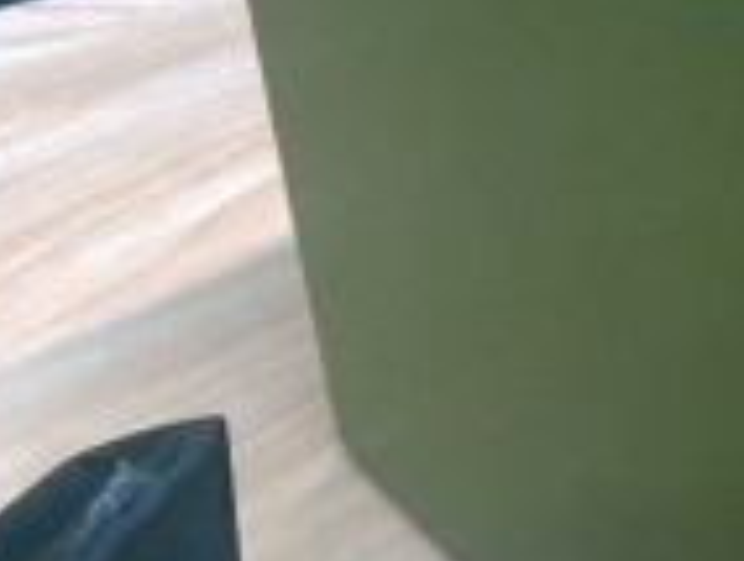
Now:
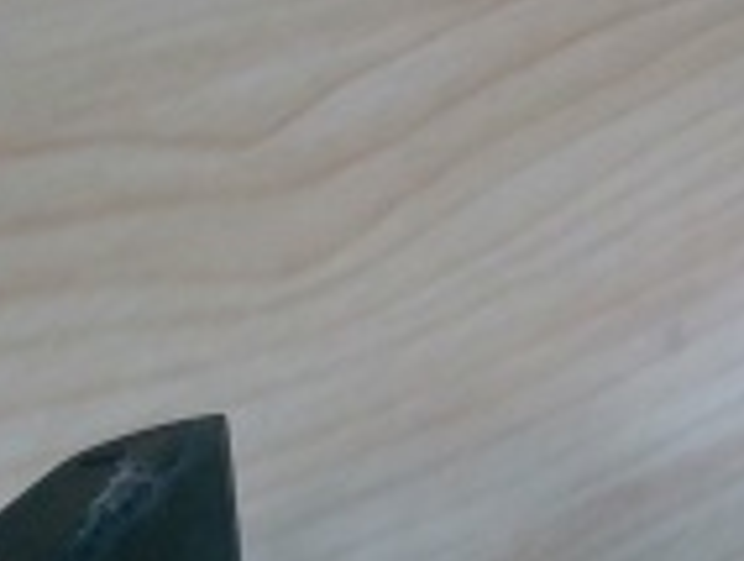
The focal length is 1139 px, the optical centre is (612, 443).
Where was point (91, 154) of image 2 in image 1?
out of view
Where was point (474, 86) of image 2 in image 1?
out of view
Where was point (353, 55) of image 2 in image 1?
out of view
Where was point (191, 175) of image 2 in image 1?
out of view
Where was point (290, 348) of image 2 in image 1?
out of view
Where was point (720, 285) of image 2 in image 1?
out of view
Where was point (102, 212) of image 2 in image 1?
out of view
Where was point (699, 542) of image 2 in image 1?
out of view
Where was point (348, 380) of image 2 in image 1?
out of view
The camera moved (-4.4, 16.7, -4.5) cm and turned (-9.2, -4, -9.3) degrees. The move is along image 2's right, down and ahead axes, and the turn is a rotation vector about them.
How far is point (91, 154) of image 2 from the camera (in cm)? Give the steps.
Same point in image 1: out of view, so can't triangulate
Depth by eye ~ 15.3 cm
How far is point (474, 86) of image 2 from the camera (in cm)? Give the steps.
Same point in image 1: out of view, so can't triangulate
Depth by eye ~ 16.7 cm
